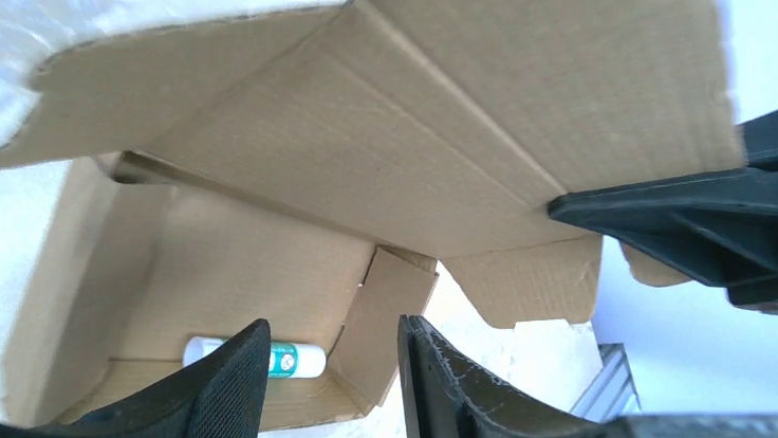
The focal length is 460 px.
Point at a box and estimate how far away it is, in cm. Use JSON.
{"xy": [369, 130], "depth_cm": 12.5}
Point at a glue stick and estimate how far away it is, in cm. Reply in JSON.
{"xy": [297, 361], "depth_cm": 25.9}
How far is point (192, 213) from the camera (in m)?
0.210
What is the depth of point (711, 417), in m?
0.036
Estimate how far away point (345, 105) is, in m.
0.113
